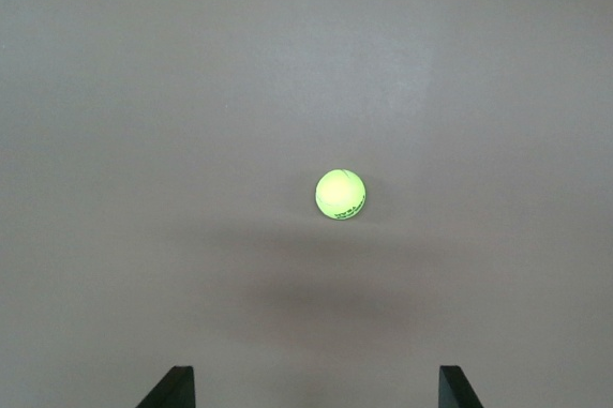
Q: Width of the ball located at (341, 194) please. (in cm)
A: 6.6 cm.
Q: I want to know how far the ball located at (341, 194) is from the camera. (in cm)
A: 53.4 cm.
